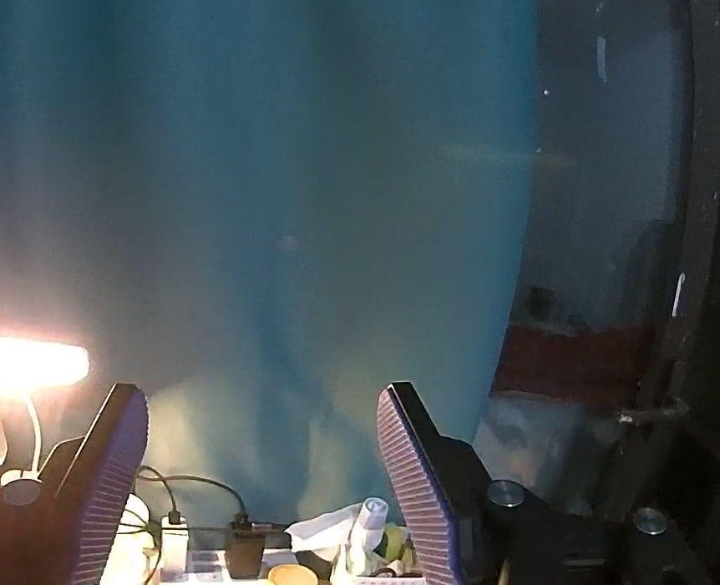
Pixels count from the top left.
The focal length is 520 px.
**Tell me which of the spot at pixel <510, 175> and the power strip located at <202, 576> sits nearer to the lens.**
spot at pixel <510, 175>

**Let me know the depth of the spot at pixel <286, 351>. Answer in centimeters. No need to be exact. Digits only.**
50

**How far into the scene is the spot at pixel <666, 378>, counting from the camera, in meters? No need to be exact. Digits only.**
0.60

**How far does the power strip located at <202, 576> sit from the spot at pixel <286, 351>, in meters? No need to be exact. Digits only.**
0.31

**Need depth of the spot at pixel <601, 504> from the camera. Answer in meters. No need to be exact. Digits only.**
0.66

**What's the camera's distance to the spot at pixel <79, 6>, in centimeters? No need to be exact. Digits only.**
40

